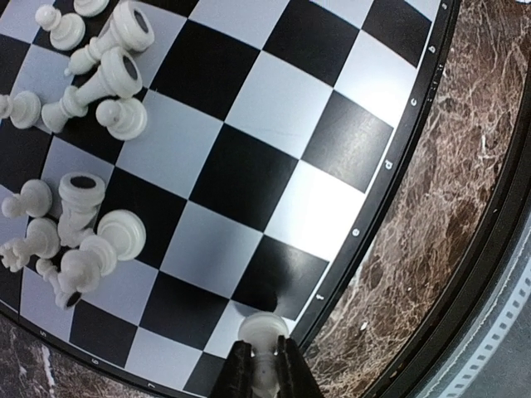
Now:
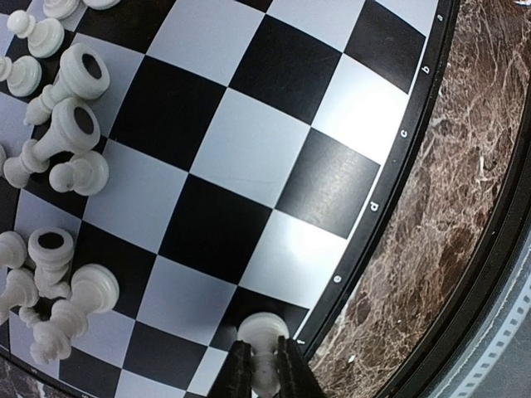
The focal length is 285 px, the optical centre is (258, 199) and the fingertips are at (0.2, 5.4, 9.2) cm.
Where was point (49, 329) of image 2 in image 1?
[79, 256]
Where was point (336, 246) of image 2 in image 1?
[355, 198]
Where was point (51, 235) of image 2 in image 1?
[83, 178]
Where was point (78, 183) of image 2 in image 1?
[119, 124]
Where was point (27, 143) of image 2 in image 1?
[69, 89]
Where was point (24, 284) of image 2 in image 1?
[47, 232]
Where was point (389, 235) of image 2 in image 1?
[400, 200]
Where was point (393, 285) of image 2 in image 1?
[404, 251]
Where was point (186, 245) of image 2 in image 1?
[216, 192]
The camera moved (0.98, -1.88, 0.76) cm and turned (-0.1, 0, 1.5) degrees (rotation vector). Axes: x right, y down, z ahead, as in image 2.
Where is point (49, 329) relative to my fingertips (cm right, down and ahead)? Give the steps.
In image 1: (79, 256)
Lens distortion: too large to triangulate
Depth by eye ≈ 5.8 cm
Right of the camera ≈ -5.7 cm
Down from the camera ≈ 3.5 cm
From the fingertips = (right, down, depth) − fingertips = (-5.7, 3.5, 5.8) − (0.2, 5.4, 9.2) = (-5.9, -1.9, -3.4) cm
Between the fingers? no
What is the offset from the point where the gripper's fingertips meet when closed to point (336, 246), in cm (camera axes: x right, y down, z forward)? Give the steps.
In image 1: (355, 198)
Lens distortion: small
Corrected for the turn = (355, 198) rotated by (0.1, 0, -1.5) degrees = (355, 195)
Disparity in y = 195 − 246 = -51 px
Pixels from centre = 195 − 199 = -4 px
Depth = (focal length × move down − pixels from centre × move ahead) ÷ disparity = (285 × (-1.88) − (-4) × 0.76) ÷ (-51) = (-535.8 − (-3.04)) ÷ (-51) = -532.76 ÷ (-51) = 10.4 cm
Right of the camera = (x − centre x) × depth ÷ focal length = (336 − 258) × 10.4 ÷ 285 = 2.8 cm
Down from the camera = (y − centre y) × depth ÷ focal length = (246 − 199) × 10.4 ÷ 285 = 1.7 cm
From the fingertips = (right, down, depth) − fingertips = (2.8, 1.7, 10.4) − (0.2, 5.4, 9.2) = (2.6, -3.7, 1.2) cm
Between the fingers? no
